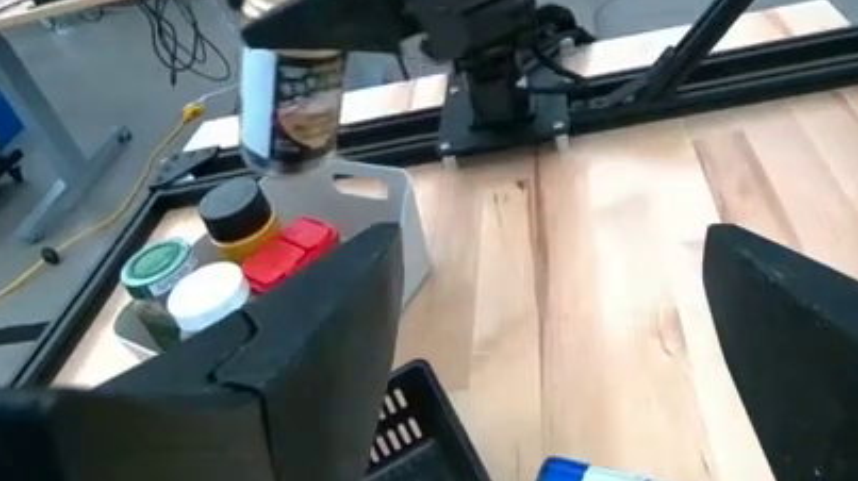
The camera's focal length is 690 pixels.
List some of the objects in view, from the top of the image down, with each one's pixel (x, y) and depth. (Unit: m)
green lid jar: [150, 275], 0.429 m
white lid bottle: [211, 292], 0.397 m

